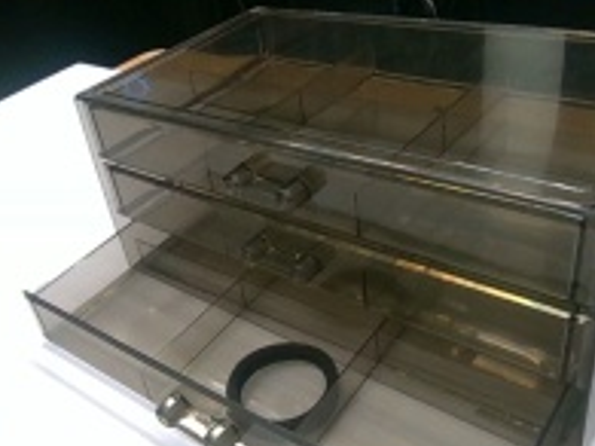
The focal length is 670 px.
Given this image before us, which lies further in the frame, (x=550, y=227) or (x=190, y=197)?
(x=190, y=197)

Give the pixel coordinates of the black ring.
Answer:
(282, 386)

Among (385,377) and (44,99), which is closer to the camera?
(385,377)

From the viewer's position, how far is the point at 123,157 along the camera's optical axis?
30.7 centimetres

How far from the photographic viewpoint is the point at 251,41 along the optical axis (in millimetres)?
371

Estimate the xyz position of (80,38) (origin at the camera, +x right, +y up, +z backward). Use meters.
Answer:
(-0.445, 0.379, -1.317)

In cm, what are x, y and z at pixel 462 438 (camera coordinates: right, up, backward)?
(5.9, -7.8, -24.9)

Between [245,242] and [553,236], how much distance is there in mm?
124

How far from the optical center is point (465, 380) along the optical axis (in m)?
0.245

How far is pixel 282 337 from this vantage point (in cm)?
29.8

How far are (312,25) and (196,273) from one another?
5.75 inches

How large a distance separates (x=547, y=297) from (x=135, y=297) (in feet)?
0.668

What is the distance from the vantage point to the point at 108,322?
1.052ft

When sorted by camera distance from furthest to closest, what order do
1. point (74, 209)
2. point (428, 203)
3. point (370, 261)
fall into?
1. point (74, 209)
2. point (370, 261)
3. point (428, 203)

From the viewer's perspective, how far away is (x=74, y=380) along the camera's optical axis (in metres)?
0.293

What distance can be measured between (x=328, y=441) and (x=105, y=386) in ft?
0.339

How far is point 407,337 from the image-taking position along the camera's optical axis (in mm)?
253

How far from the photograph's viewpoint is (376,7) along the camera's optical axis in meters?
1.806
